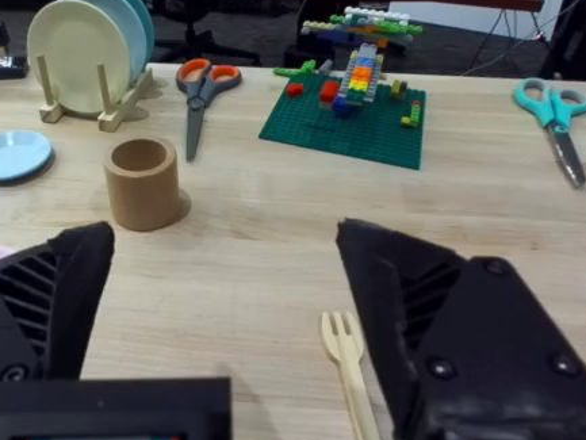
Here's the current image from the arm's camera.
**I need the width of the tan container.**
About 56 mm.

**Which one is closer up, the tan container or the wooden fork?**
The wooden fork.

